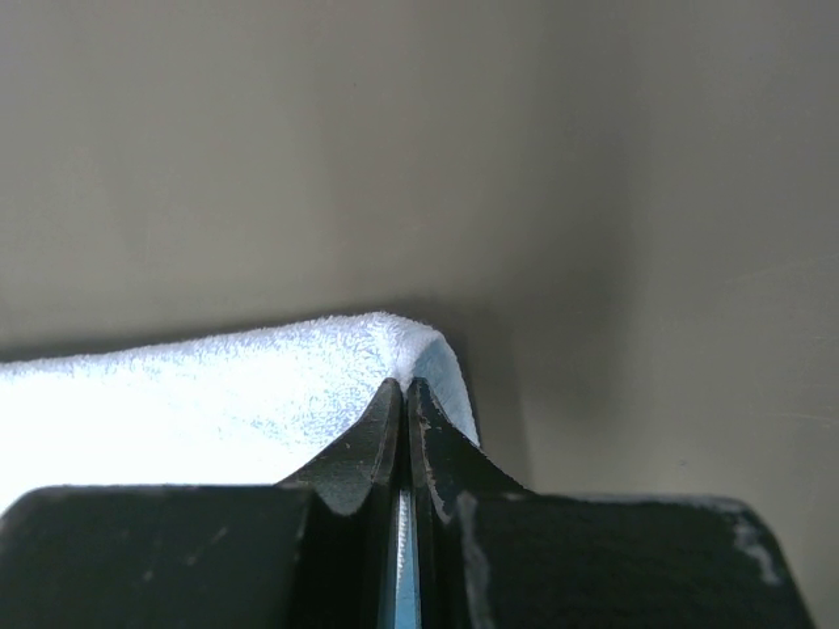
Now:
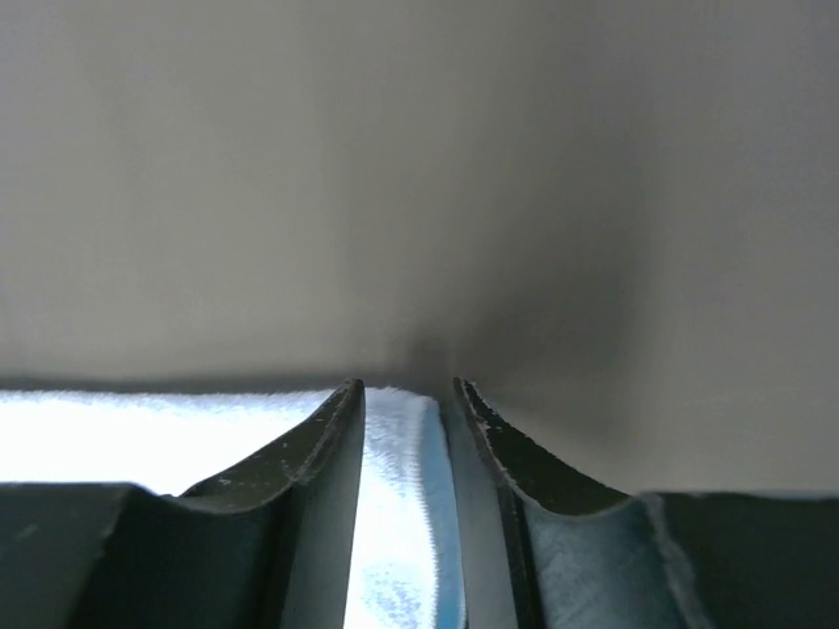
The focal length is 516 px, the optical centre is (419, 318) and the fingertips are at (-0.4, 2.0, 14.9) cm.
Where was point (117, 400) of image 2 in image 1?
[105, 364]
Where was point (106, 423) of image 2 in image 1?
[101, 394]
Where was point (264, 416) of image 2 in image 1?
[274, 355]
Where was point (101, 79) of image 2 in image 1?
out of view
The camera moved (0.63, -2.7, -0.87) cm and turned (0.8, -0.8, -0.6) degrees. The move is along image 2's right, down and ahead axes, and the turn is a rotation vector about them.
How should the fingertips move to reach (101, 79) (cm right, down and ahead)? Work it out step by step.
Match in image 1: out of view, so can't triangulate
Depth by eye ≈ 18.5 cm
Right of the camera ≈ -11.6 cm
Down from the camera ≈ -8.7 cm
Offset = (right, down, depth) - fingertips = (-11.6, -8.7, 18.5) - (-0.4, 2.0, 14.9) = (-11.2, -10.7, 3.6) cm
Would the fingertips close on that exact spot? no
